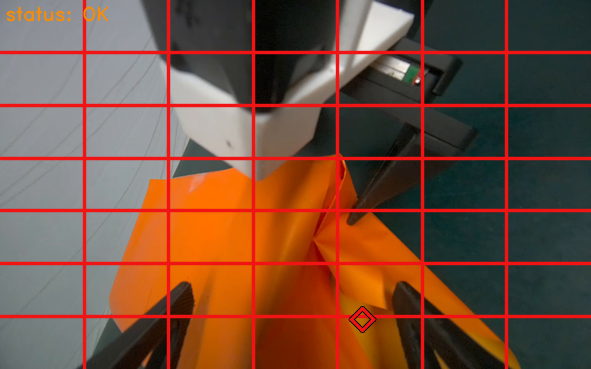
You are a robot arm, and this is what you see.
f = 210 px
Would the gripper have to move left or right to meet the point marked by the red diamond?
right

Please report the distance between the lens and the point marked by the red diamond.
123 mm

